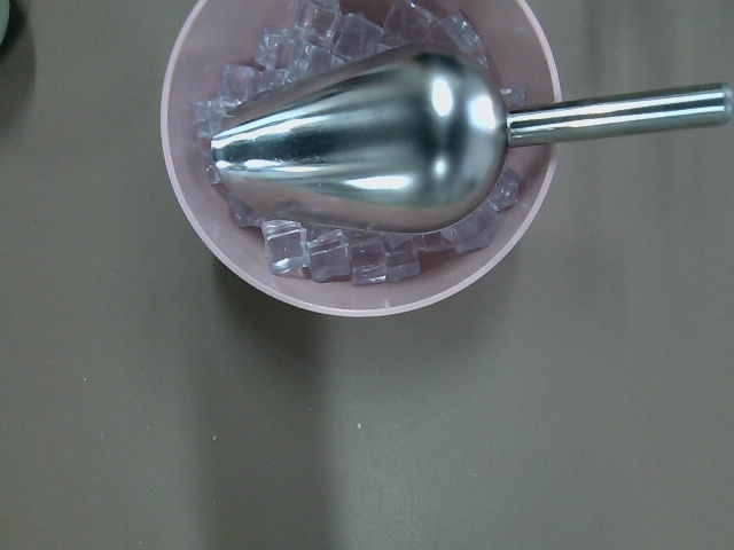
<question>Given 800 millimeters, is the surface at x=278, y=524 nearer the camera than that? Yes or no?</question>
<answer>yes</answer>
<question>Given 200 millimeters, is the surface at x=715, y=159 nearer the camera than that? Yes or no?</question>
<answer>no</answer>
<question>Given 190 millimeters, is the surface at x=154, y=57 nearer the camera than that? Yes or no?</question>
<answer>no</answer>
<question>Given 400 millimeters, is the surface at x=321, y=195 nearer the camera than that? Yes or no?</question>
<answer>yes</answer>
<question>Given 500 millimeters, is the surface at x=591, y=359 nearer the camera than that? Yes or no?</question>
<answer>yes</answer>
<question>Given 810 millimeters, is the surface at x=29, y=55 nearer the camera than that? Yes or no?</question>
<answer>yes</answer>
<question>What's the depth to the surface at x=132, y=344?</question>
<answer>360 millimeters</answer>
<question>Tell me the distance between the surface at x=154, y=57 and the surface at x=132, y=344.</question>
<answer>195 millimeters</answer>
